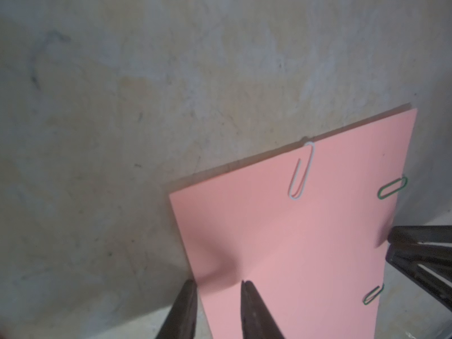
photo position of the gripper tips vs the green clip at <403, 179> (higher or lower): Lower.
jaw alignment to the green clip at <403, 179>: 128 millimeters right; 31 millimeters up.
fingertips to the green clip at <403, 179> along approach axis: 52 millimeters.
